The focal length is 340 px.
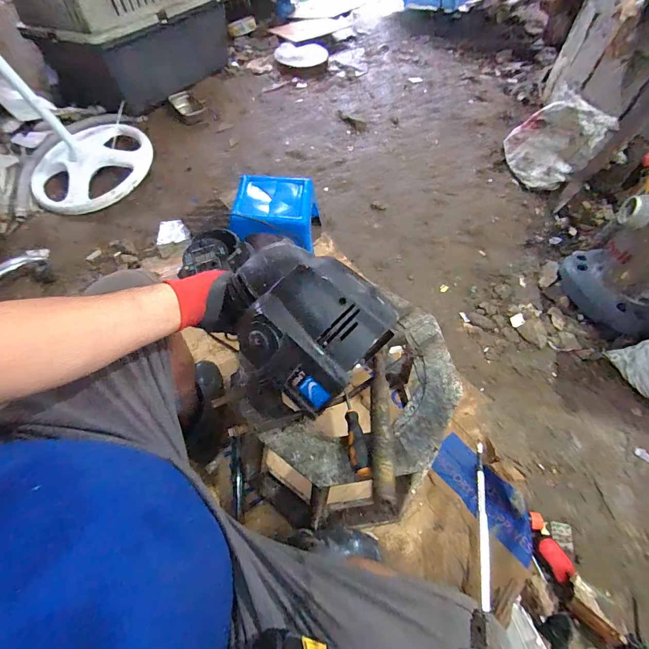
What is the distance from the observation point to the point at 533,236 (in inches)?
53.92

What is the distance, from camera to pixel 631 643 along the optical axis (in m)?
0.642

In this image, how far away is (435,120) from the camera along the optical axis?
1.681 m

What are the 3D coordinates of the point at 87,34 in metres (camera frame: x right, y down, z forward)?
(-0.855, -1.046, 1.234)

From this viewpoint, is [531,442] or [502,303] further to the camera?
[502,303]

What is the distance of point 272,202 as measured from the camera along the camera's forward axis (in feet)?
3.645

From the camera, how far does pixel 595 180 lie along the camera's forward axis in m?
1.398

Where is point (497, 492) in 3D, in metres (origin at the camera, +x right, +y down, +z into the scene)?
(0.390, 0.379, 0.770)

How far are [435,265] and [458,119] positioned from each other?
0.938 meters

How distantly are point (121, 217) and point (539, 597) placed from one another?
1612mm

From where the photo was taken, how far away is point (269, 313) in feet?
1.475

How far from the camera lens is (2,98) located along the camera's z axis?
57.81 inches

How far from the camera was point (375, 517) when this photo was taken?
0.781 m

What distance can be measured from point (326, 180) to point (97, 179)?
2.893ft

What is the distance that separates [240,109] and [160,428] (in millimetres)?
1732

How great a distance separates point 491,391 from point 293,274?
0.797m

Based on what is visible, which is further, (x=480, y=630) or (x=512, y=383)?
(x=512, y=383)

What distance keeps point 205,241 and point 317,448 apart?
609mm

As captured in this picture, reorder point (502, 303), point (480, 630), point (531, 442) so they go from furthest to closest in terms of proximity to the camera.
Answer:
point (502, 303) → point (531, 442) → point (480, 630)

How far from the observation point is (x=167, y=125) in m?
1.560

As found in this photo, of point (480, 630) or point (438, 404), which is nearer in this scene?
point (480, 630)

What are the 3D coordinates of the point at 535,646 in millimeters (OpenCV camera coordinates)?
(386, 588, 625)

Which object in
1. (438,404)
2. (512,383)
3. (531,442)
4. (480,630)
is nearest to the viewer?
(480,630)
